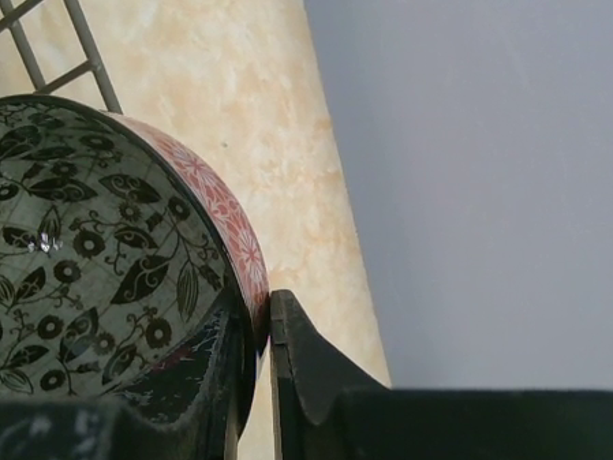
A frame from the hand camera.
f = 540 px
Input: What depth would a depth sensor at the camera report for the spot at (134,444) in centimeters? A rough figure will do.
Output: 4
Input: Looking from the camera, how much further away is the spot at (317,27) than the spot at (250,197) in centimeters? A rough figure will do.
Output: 16
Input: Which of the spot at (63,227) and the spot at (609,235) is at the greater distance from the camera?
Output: spot at (609,235)
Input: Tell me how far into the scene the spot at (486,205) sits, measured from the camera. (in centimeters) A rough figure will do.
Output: 52
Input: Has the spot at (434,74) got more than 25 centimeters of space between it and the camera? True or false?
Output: true
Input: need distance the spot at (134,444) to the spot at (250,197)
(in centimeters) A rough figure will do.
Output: 37
